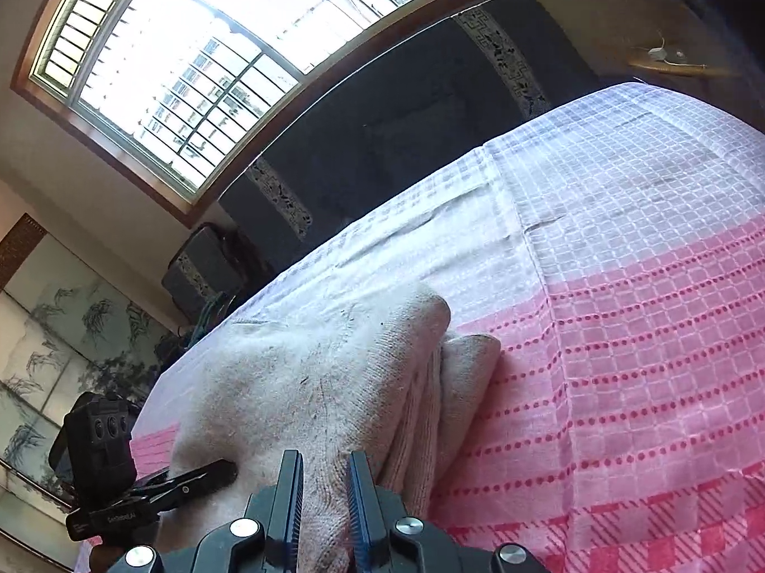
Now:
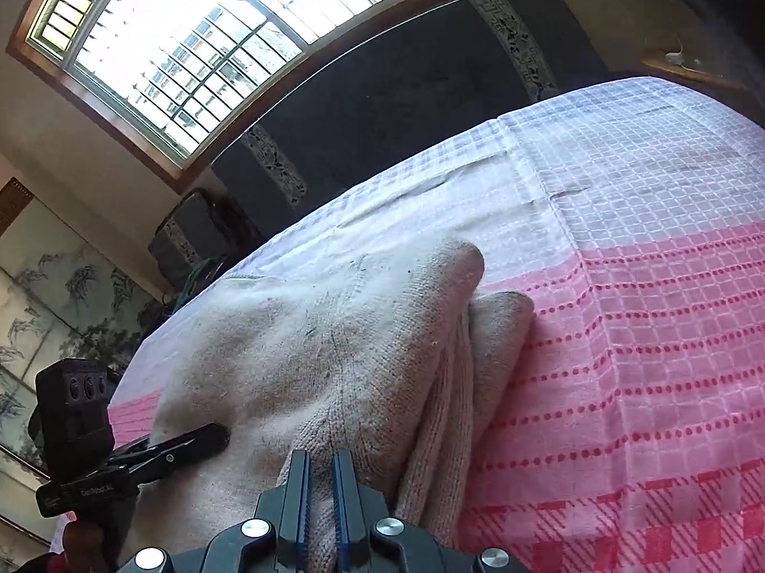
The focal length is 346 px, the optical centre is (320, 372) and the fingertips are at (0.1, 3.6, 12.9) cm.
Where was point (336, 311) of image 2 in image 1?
[325, 361]
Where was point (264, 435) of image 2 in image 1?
[264, 470]
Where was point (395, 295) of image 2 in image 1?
[370, 345]
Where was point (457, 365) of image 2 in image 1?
[424, 405]
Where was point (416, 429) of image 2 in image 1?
[383, 462]
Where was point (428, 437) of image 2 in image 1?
[393, 470]
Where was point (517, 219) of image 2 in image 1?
[493, 255]
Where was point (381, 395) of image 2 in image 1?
[358, 430]
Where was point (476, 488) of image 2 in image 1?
[444, 512]
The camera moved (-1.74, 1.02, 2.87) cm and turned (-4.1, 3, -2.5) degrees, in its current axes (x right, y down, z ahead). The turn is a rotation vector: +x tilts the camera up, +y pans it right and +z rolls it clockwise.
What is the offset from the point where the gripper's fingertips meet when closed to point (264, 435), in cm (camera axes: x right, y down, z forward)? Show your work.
In image 1: (264, 470)
Lens distortion: too large to triangulate
Depth ~ 17.6 cm
Right of the camera = (x - centre x) * depth / focal length = (264 - 320) * 17.6 / 346 = -2.8 cm
Down from the camera = (y - centre y) * depth / focal length = (435 - 372) * 17.6 / 346 = 3.2 cm
From the fingertips = (right, down, depth) - fingertips = (-2.8, 3.2, 17.6) - (0.1, 3.6, 12.9) = (-2.9, -0.4, 4.7) cm
Is that point where the fingertips would close? no
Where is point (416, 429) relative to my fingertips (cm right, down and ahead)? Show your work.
In image 1: (383, 462)
Lens distortion: small
Without the rotation = (383, 462) rotated by (4.1, -3, 2.5) degrees = (360, 438)
Shift in x = 360 - 416 = -56 px
Pixels from centre = 360 - 320 = 40 px
Depth = (focal length * move right - pixels from centre * move ahead) / shift = (346 * (-1.74) - 40 * 2.87) / (-56) = (-602.04 - 114.8) / (-56) = -716.84 / (-56) = 12.8 cm
Right of the camera ~ 3.7 cm
Down from the camera ~ 2.2 cm
From the fingertips = (right, down, depth) - fingertips = (3.7, 2.2, 12.8) - (0.1, 3.6, 12.9) = (3.6, -1.4, -0.1) cm
Is that point where the fingertips would close? maybe
